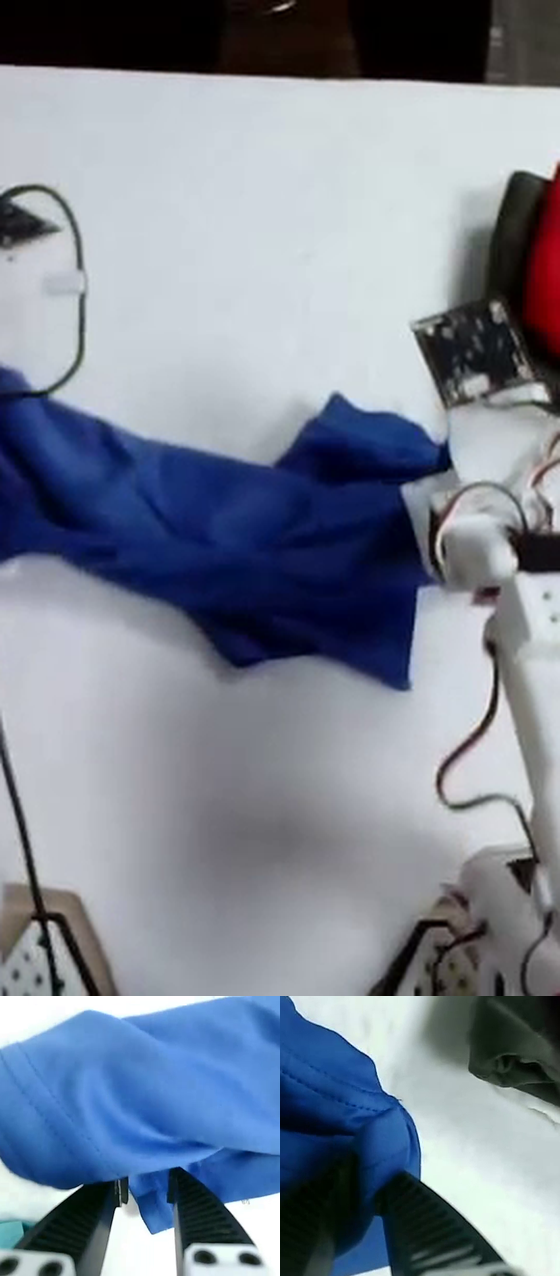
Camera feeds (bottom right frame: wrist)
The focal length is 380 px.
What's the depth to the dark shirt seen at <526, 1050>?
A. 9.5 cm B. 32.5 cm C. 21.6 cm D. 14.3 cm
D.
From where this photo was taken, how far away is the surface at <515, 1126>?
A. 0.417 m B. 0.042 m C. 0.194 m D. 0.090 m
C.
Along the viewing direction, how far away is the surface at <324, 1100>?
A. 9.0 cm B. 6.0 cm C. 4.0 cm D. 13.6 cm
D.
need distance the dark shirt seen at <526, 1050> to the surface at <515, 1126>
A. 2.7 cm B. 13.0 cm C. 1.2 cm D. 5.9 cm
D.
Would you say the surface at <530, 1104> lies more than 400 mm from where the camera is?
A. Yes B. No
B.
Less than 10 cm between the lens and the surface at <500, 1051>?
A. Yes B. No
B.
